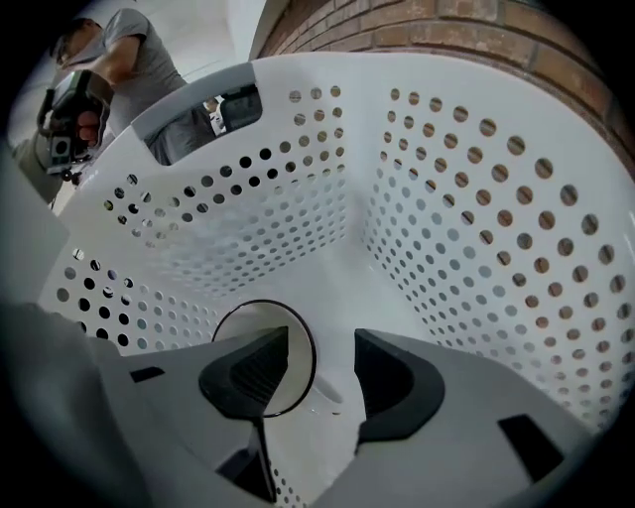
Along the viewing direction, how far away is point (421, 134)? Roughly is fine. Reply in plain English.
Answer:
Somewhere near 6 centimeters.
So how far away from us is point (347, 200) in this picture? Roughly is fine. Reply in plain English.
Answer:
Approximately 16 centimeters.
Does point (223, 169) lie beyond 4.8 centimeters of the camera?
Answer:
Yep.
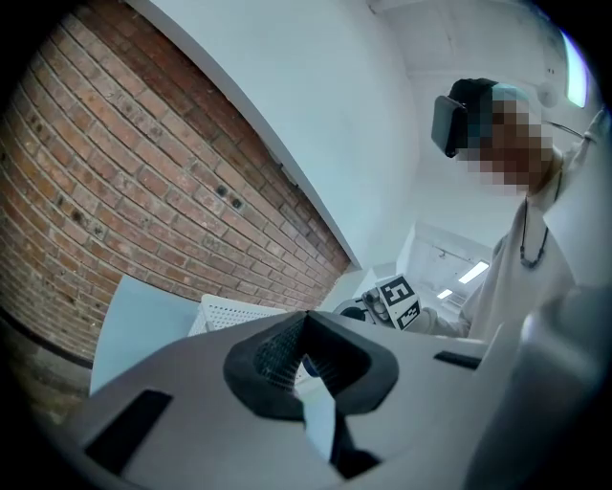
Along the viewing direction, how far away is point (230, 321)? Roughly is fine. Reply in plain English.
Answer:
Somewhere near 36 centimeters.
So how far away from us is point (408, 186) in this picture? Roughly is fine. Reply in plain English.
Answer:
Approximately 138 centimeters.
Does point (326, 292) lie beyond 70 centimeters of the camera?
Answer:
Yep.
